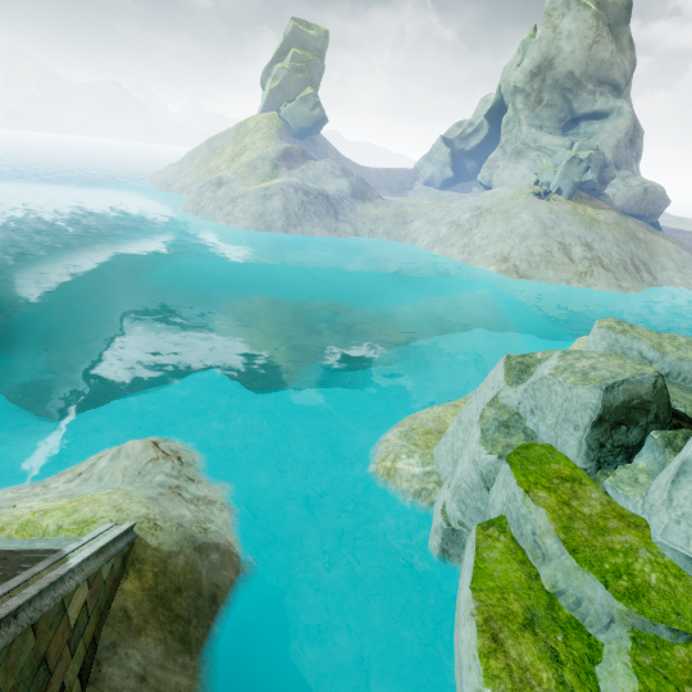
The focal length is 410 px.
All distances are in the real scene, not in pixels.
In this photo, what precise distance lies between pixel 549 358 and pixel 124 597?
913 cm

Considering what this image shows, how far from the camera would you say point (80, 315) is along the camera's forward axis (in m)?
34.7

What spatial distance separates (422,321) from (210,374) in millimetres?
20668

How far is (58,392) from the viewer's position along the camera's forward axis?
76.9ft

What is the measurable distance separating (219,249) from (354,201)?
17.8 meters

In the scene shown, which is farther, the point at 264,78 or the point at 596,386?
the point at 264,78

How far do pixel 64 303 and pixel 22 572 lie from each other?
132ft

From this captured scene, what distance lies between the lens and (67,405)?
23045 millimetres

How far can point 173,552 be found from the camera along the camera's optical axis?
744 centimetres

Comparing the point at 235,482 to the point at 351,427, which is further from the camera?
the point at 351,427

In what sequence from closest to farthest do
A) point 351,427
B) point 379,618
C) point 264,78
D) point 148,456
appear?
point 379,618 < point 148,456 < point 351,427 < point 264,78

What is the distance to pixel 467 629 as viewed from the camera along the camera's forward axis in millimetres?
5815

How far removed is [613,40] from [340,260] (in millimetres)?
39708

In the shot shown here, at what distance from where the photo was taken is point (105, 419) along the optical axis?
13.0 metres

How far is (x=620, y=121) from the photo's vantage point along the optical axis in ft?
148

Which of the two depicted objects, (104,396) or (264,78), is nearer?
(104,396)

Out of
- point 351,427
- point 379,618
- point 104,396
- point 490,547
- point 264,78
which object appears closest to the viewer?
point 490,547

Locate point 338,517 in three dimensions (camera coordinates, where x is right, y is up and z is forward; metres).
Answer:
(-0.18, -4.44, 10.72)

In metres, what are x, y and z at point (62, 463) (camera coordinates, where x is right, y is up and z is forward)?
(-7.55, -3.11, 10.96)

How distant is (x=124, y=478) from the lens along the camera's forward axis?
977cm

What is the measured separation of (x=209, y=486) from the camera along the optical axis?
10328 millimetres

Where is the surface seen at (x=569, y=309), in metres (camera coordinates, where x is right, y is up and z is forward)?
(18.27, 3.01, 33.46)

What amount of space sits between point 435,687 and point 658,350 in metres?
8.62
